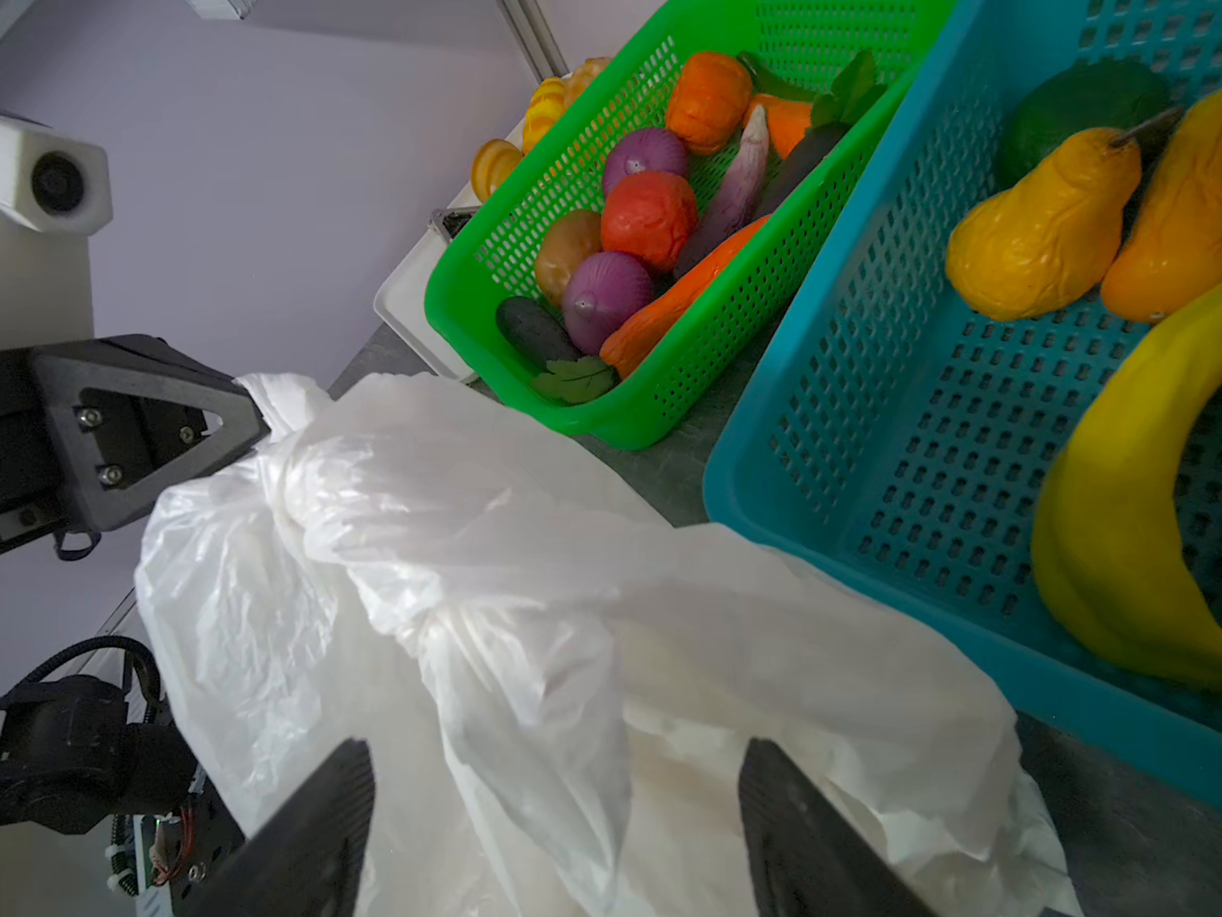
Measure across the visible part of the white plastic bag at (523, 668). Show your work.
Real span ≈ 21.9 cm
Edge pixels: (162, 668), (976, 668)
Span in pixels = 976 - 162 = 814 px
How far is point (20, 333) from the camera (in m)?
0.203
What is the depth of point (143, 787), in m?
0.411
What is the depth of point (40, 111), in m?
0.466
